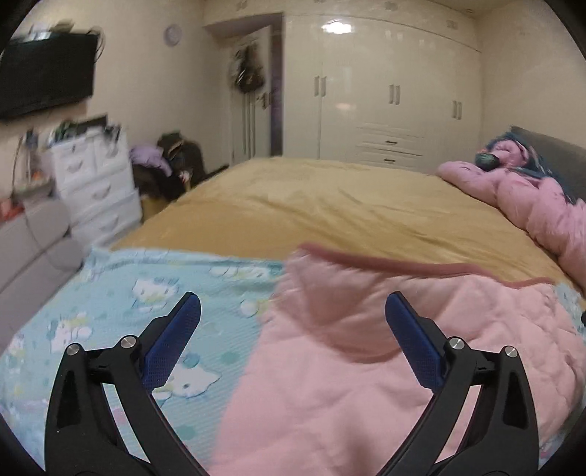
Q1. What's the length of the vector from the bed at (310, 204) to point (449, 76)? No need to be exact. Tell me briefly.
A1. Roughly 2.5 metres.

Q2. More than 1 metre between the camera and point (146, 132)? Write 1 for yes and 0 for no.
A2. 1

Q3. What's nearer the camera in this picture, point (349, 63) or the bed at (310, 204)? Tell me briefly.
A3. The bed at (310, 204) is closer.

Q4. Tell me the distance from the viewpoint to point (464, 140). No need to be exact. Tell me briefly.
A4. Depth: 1.9 metres.

